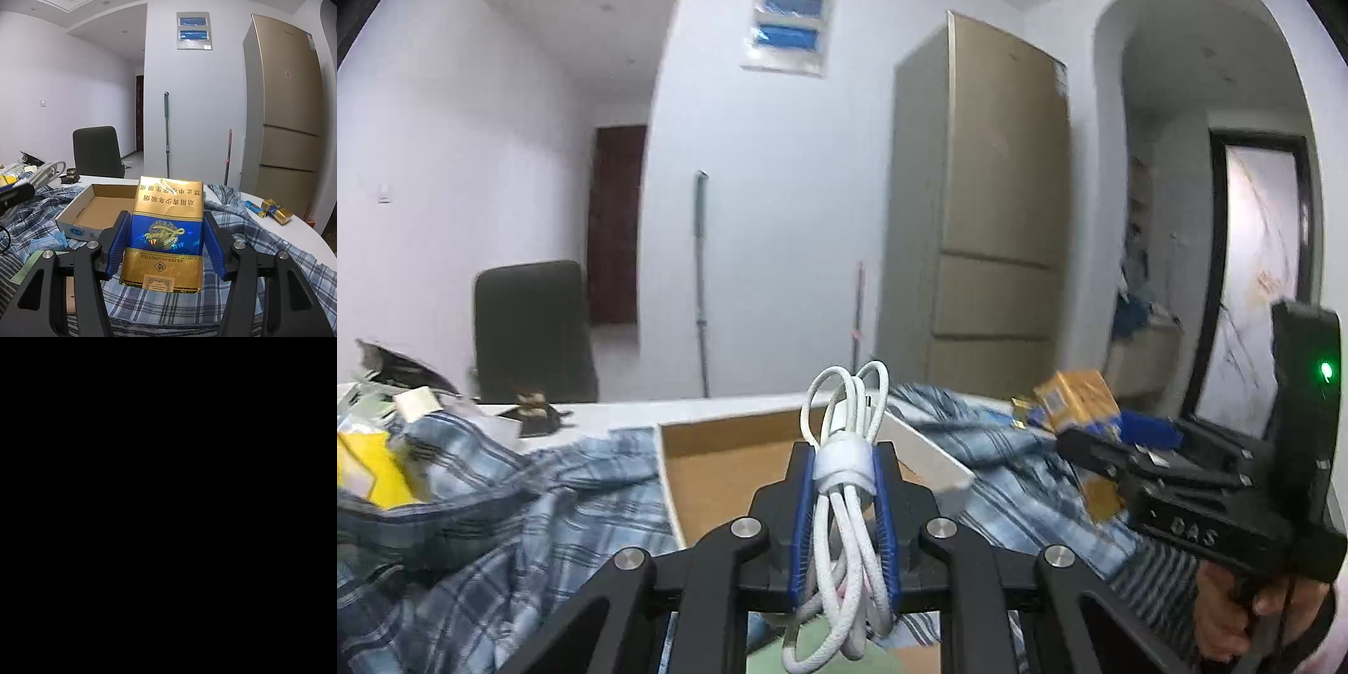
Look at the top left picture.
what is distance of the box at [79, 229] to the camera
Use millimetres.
237 mm
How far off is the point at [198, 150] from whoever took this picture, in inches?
56.7 in
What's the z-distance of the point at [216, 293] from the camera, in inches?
6.3 in
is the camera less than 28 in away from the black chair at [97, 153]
no
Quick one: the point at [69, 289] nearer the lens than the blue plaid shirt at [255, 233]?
yes
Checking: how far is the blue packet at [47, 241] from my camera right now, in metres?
0.196 m
